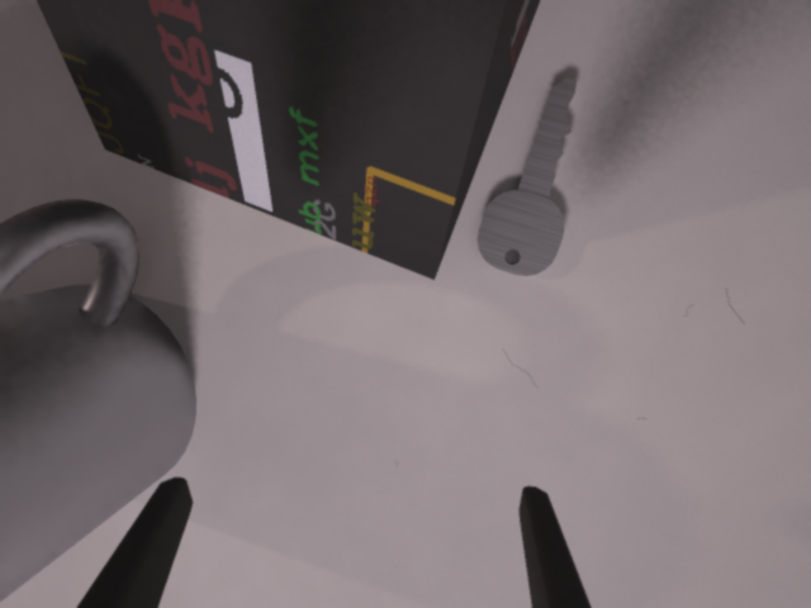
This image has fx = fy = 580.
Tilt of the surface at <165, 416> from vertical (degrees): 0
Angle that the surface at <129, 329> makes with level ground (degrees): 90
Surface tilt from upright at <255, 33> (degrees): 45
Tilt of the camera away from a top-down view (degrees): 16
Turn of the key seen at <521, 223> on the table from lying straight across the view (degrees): 74
